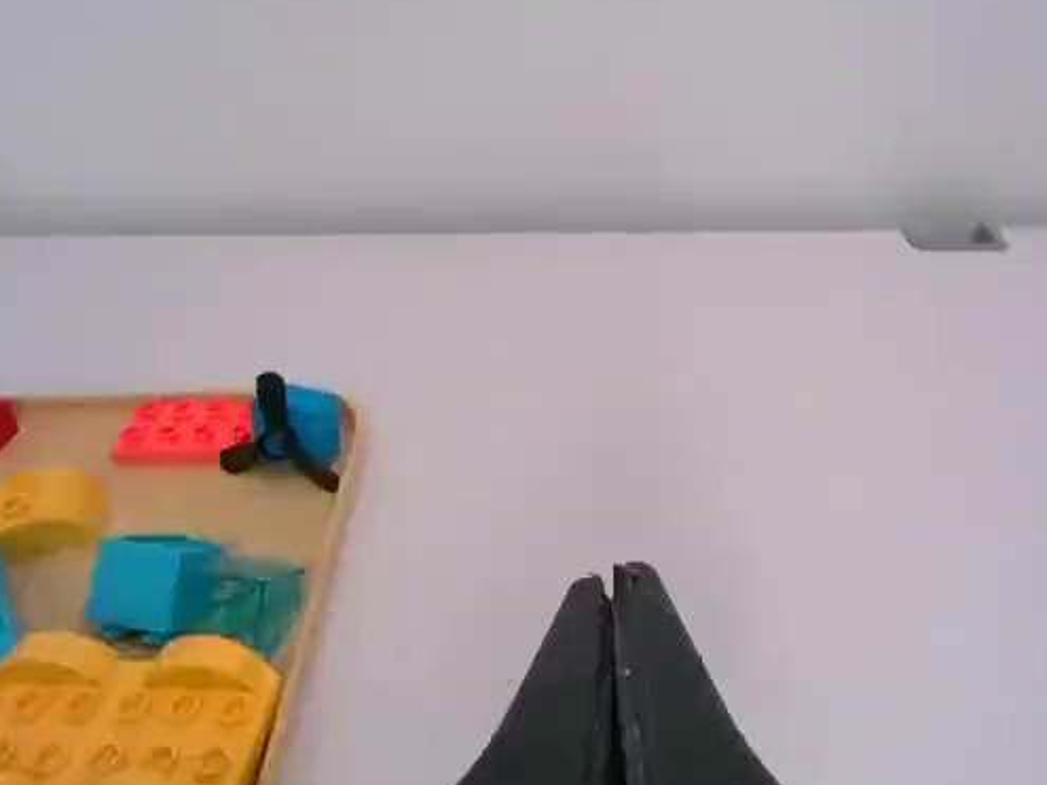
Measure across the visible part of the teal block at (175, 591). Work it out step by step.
True span ≈ 7.2 cm
Edge pixels: (92, 583), (300, 605)
Apparent span = √((300 - 92)² + (605 - 583)²) = 209 px
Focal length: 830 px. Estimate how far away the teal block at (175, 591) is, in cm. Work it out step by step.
Distance = focal length · true span / apparent span = 830 · 7.2 / 209 = 28.6 cm
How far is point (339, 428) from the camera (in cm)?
37.3
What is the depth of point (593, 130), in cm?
55.9
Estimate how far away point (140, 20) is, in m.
0.515
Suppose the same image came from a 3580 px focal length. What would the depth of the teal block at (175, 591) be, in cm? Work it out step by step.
Distance = focal length · true span / apparent span = 3580 · 7.2 / 209 = 123.3 cm
